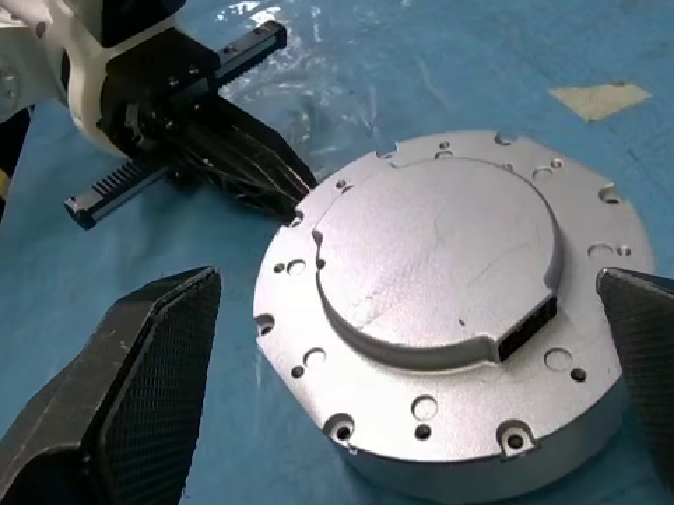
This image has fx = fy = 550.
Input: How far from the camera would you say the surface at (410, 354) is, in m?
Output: Approx. 0.111 metres
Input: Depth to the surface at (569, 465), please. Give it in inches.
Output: Approx. 4.4 inches
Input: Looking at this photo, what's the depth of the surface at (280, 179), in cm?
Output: Approx. 20.8 centimetres
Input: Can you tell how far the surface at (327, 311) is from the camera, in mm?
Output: Approx. 127 millimetres
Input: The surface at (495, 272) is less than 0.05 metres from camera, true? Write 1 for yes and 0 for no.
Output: 0
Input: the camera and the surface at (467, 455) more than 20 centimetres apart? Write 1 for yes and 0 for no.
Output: 0
